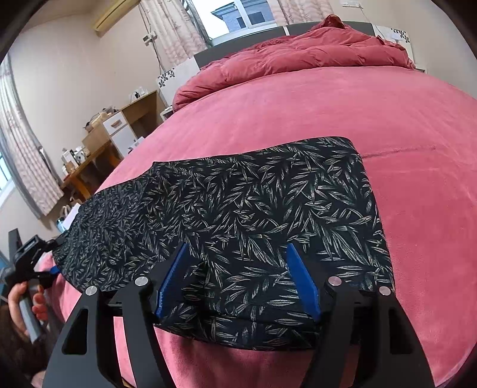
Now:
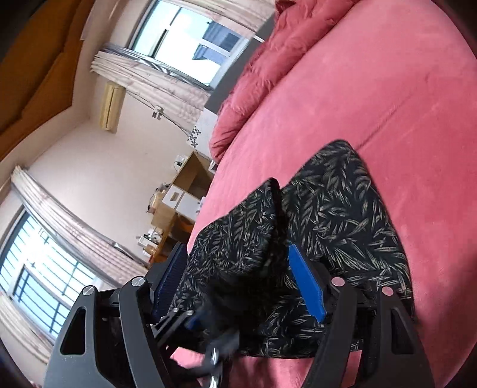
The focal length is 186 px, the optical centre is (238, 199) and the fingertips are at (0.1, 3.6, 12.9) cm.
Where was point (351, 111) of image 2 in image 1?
[355, 129]
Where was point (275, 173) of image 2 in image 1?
[251, 139]
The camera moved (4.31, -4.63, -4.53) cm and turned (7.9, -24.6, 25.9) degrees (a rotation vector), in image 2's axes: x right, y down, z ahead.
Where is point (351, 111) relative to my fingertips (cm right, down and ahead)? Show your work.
Match in image 1: (355, 129)
Lens distortion: significant, but it mostly cancels in the depth
Corrected for the turn = (355, 129) rotated by (-7.9, 24.6, -25.9) degrees = (434, 55)
Shift in x = 434 - 351 = 83 px
Pixels from centre = 434 - 238 = 196 px
Depth = (focal length × move right - pixels from centre × move ahead) / shift = (186 × 4.31 - 196 × (-4.53)) / 83 = (801.66 - (-887.88)) / 83 = 1689.54 / 83 = 20.4 cm
Right of the camera ≈ 15.9 cm
Down from the camera ≈ -12.4 cm
Offset = (right, down, depth) - fingertips = (15.9, -12.4, 20.4) - (0.1, 3.6, 12.9) = (15.8, -16.0, 7.5) cm
Between the fingers? no
